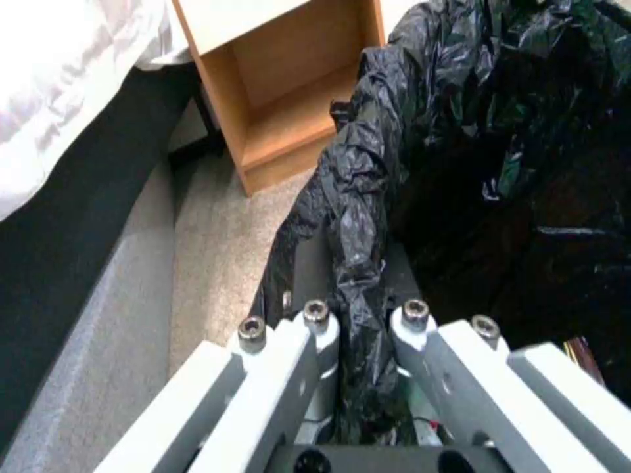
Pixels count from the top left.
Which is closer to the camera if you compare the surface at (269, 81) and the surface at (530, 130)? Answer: the surface at (530, 130)
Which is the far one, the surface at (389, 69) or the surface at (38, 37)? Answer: the surface at (38, 37)
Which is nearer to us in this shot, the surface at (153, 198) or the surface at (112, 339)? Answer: the surface at (112, 339)
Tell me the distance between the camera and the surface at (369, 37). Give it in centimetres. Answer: 78.9 cm
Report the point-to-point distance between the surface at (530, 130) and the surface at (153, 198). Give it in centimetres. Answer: 73.5 cm
